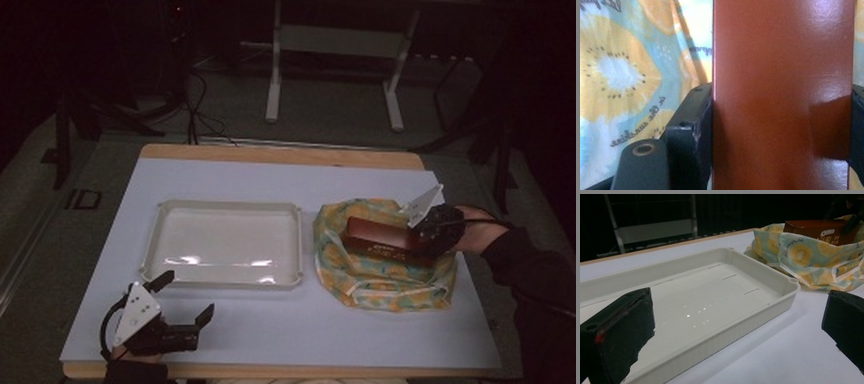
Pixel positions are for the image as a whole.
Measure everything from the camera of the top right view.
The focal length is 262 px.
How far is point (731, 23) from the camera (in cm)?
7.8
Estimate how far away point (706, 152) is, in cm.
7.2
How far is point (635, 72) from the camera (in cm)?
12.1
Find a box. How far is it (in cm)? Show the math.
Pixel: (781, 55)
Edge pixels: (713, 90), (849, 92)
Size in pixels = √((849 − 713)² + (92 − 90)²) = 136 px
True size ≈ 4.1 cm
Distance = focal length × true size ÷ size in pixels = 262 × 4.1 ÷ 136 = 7.9 cm
